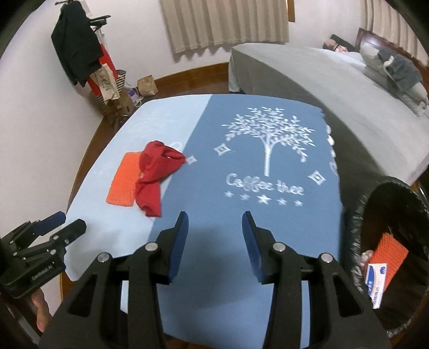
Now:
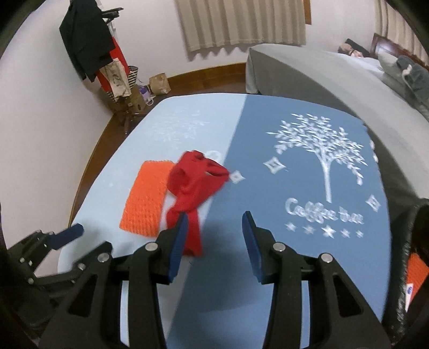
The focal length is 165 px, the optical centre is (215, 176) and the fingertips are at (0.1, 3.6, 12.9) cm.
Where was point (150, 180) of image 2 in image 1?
[129, 166]
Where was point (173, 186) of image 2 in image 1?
[141, 166]
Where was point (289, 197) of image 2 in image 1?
[231, 173]
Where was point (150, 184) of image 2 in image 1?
[128, 169]
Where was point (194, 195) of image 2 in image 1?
[154, 170]
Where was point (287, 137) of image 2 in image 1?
[238, 127]
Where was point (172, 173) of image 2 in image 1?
[140, 157]
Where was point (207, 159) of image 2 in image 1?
[166, 146]
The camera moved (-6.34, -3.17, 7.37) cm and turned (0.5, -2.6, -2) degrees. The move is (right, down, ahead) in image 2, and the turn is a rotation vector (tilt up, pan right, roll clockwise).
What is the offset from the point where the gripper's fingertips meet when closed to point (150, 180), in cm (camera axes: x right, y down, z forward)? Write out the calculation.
In image 1: (129, 166)
Lens distortion: too large to triangulate
Depth by eye ≈ 25.2 cm
Right of the camera ≈ -10.5 cm
Down from the camera ≈ 0.7 cm
Offset = (right, down, depth) - fingertips = (-10.5, 0.7, 25.2) - (0.1, 3.6, 12.9) = (-10.6, -2.9, 12.3) cm
Between the fingers? no
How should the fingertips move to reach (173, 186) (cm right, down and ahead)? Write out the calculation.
In image 1: (141, 166)
Lens distortion: too large to triangulate
Depth by eye ≈ 20.3 cm
Right of the camera = (x - centre x) × depth / focal length = (173 - 215) × 20.3 / 165 = -5.2 cm
Down from the camera = (y - centre y) × depth / focal length = (186 - 176) × 20.3 / 165 = 1.2 cm
Offset = (right, down, depth) - fingertips = (-5.2, 1.2, 20.3) - (0.1, 3.6, 12.9) = (-5.3, -2.4, 7.4) cm
Between the fingers? no
